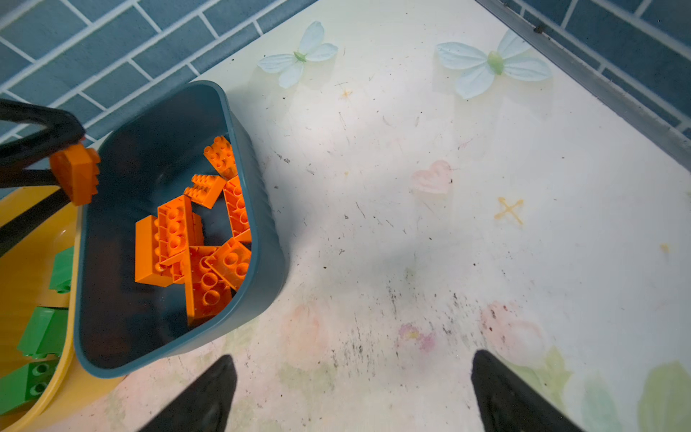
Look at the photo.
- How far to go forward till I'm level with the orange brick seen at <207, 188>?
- 18.2 centimeters.
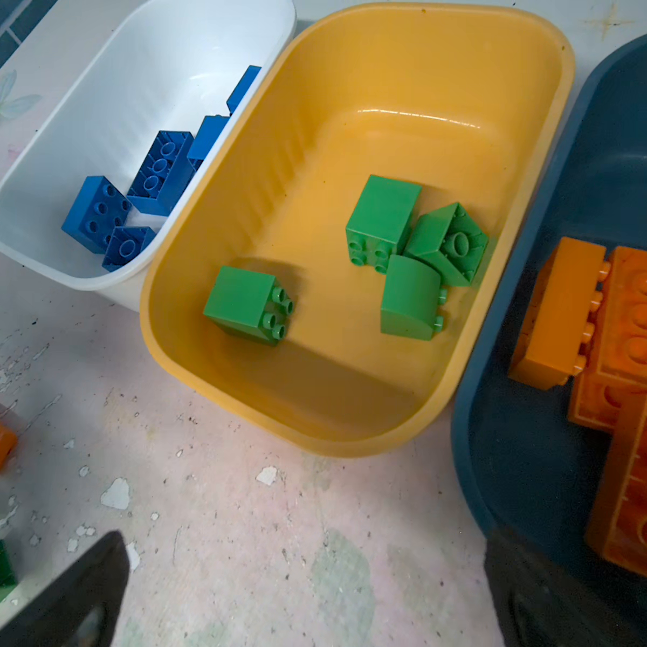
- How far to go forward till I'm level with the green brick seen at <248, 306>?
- 13.5 centimeters.
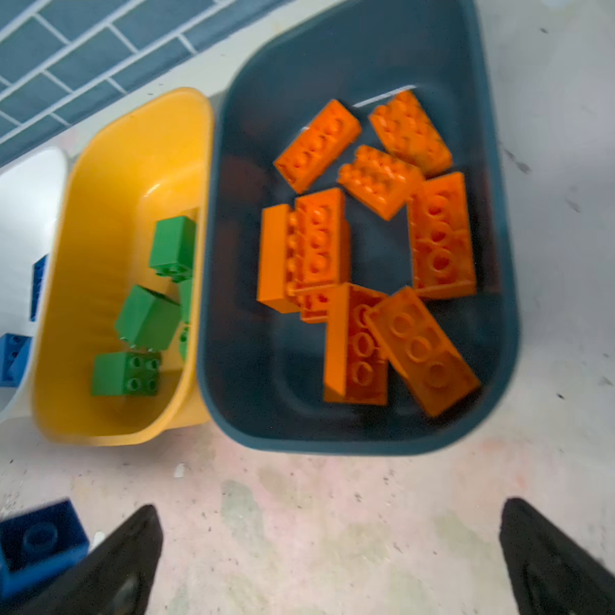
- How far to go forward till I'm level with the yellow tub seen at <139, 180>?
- 29.8 centimeters.
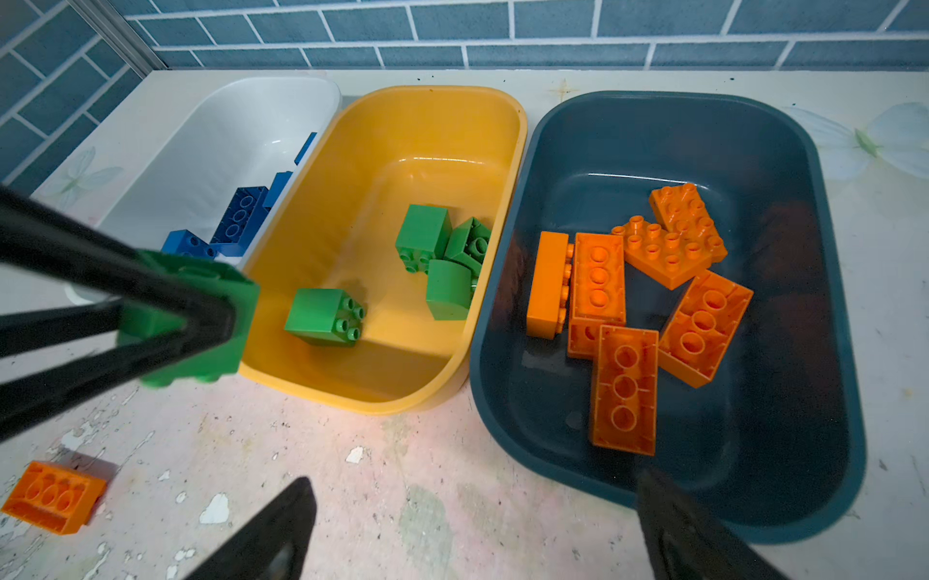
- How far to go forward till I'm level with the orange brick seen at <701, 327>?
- 11.3 centimeters.
